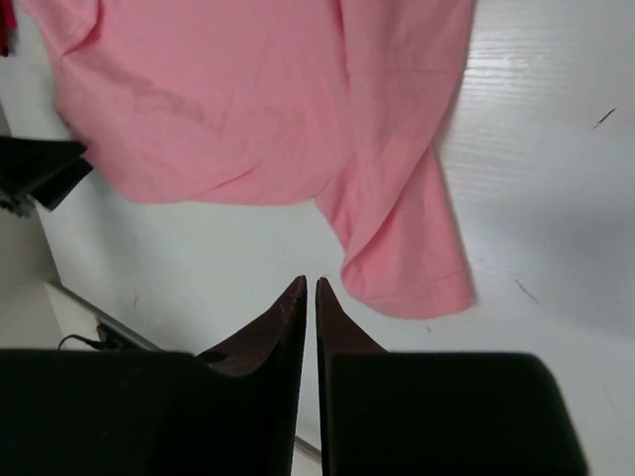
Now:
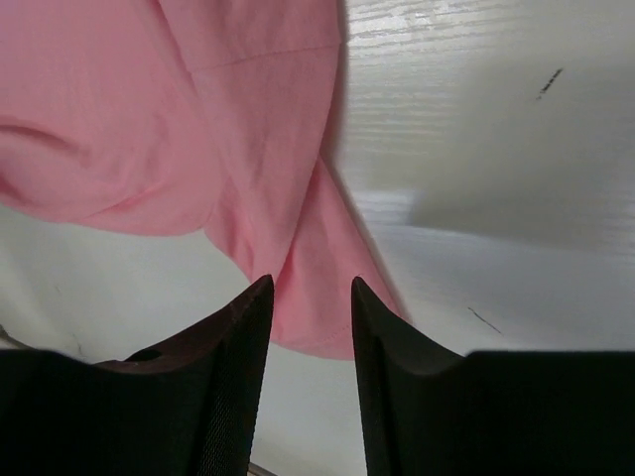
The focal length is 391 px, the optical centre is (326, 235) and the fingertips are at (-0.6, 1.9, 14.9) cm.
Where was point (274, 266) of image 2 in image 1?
[371, 229]
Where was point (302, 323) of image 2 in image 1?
[386, 280]
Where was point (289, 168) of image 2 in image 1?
[403, 153]
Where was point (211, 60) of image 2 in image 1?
[370, 67]
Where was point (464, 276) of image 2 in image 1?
[521, 255]
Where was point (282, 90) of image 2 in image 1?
[414, 96]
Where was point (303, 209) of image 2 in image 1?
[406, 186]
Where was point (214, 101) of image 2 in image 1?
[363, 96]
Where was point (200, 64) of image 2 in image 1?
[360, 68]
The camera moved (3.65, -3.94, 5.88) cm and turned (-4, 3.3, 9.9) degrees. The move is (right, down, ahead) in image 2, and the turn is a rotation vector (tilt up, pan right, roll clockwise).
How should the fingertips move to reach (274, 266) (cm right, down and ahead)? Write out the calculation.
In image 1: (371, 229)
Lens distortion: small
With the camera's turn undone = (371, 229) rotated by (4, -3.3, -9.9) degrees = (344, 196)
Disparity in x = 344 - 274 = 70 px
Pixels from centre = 344 - 326 = 18 px
Depth = (focal length · move right - pixels from centre · move ahead) / disparity = (391 · 3.65 - 18 · 5.88) / 70 = (1427.15 - 105.84) / 70 = 1321.31 / 70 = 18.9 cm
Right of the camera = (x - centre x) · depth / focal length = (274 - 326) · 18.9 / 391 = -2.5 cm
Down from the camera = (y - centre y) · depth / focal length = (266 - 235) · 18.9 / 391 = 1.5 cm
From the fingertips = (right, down, depth) - fingertips = (-2.5, 1.5, 18.9) - (-0.6, 1.9, 14.9) = (-1.9, -0.4, 4.0) cm
Would closing now pinch that exact spot? no
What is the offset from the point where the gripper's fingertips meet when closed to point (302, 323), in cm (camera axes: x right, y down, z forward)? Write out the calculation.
In image 1: (386, 280)
Lens distortion: small
With the camera's turn undone = (386, 280) rotated by (4, -3.3, -9.9) degrees = (367, 244)
Disparity in y = 244 - 323 = -79 px
Pixels from centre = 244 - 235 = 9 px
Depth = (focal length · move down - pixels from centre · move ahead) / disparity = (391 · (-3.94) - 9 · 5.88) / (-79) = (-1540.54 - 52.92) / (-79) = -1593.46 / (-79) = 20.2 cm
Right of the camera = (x - centre x) · depth / focal length = (302 - 326) · 20.2 / 391 = -1.2 cm
Down from the camera = (y - centre y) · depth / focal length = (323 - 235) · 20.2 / 391 = 4.5 cm
From the fingertips = (right, down, depth) - fingertips = (-1.2, 4.5, 20.2) - (-0.6, 1.9, 14.9) = (-0.6, 2.6, 5.3) cm
Would closing now pinch that exact spot? no
